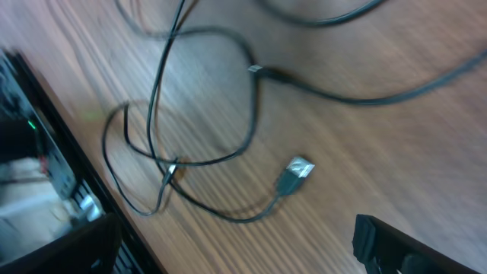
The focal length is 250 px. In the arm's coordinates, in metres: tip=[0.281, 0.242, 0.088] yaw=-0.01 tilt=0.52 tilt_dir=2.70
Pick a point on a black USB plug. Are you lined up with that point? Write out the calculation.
Black USB plug: at (294, 174)
Where the gripper would land: (304, 158)
Error right in the image ≈ -0.006 m
Error up in the image ≈ -0.013 m
Image right, in the arm's axes = (cos(yaw), sin(yaw)) = (cos(-0.01), sin(-0.01)) = (1.000, -0.010)
Image up, in the arm's axes = (-sin(yaw), cos(yaw)) = (0.010, 1.000)
Move = error right × image right + error up × image up = -0.006 × (1.000, -0.010) + (-0.013) × (0.010, 1.000) = (-0.006, -0.013) m
Target = tip + move = (0.281, 0.242) + (-0.006, -0.013) = (0.275, 0.229) m
Length of the move = √((-0.006)² + (-0.013)²) = 0.014 m
Lined up (within 0.02 m)? 0.014 < 0.02, so yes
